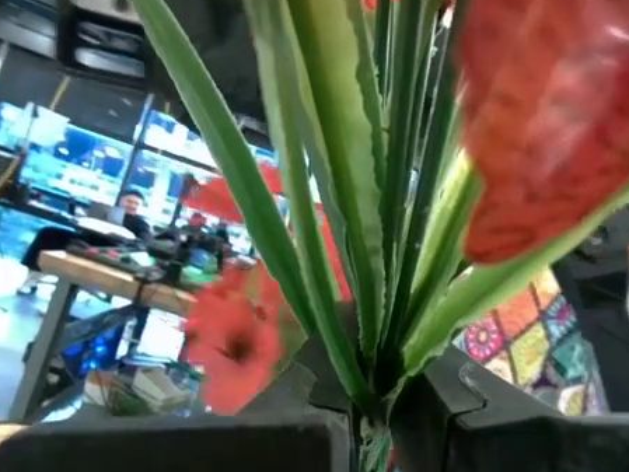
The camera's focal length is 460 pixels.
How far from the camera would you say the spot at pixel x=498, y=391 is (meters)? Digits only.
0.063
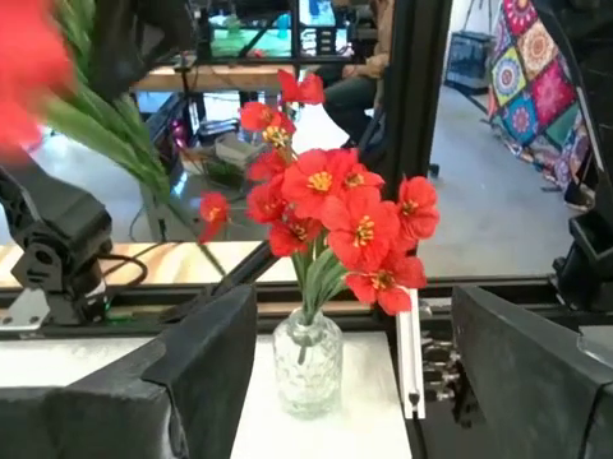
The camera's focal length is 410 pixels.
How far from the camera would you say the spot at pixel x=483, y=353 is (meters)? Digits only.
0.088
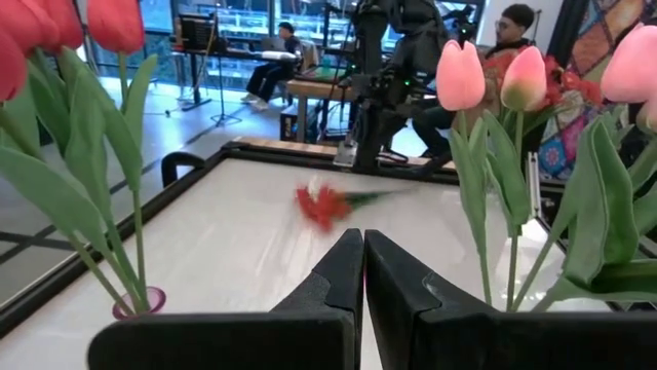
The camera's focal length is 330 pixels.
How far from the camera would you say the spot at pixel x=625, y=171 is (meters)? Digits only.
0.104
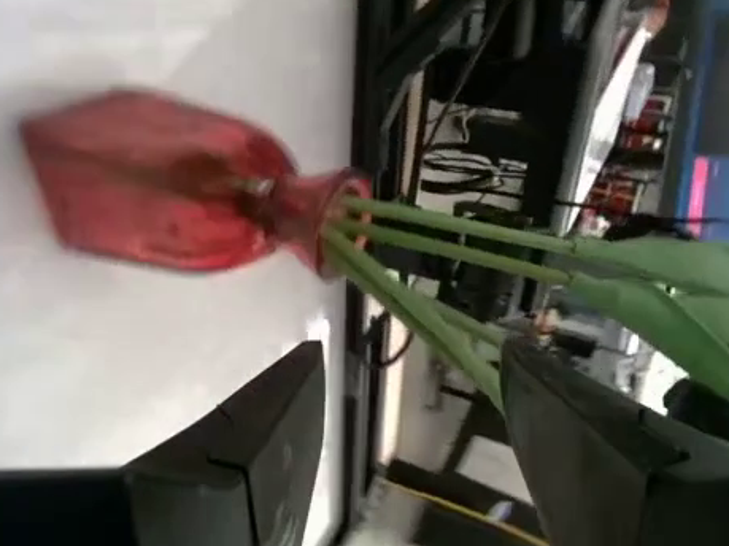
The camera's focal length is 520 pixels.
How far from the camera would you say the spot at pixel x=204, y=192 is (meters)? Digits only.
0.171
